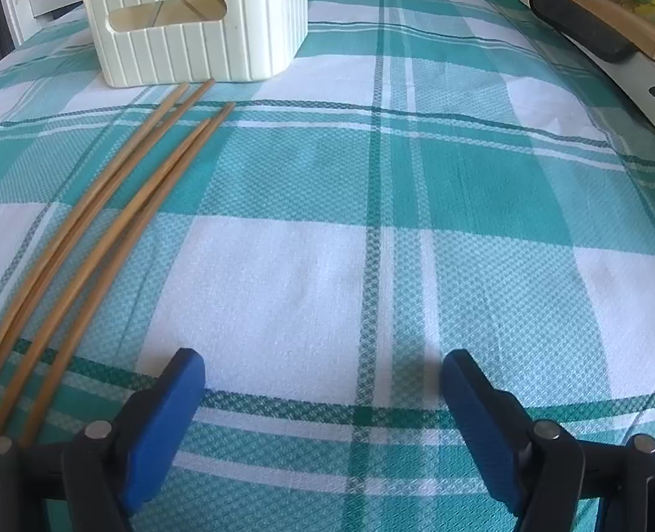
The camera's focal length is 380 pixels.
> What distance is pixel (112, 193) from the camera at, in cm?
16.7
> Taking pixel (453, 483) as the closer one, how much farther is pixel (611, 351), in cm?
2.2
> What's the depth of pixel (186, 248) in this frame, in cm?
15.0
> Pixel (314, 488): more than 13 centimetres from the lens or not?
No.
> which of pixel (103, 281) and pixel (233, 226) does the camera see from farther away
pixel (233, 226)
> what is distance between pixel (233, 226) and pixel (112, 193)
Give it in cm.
7.3
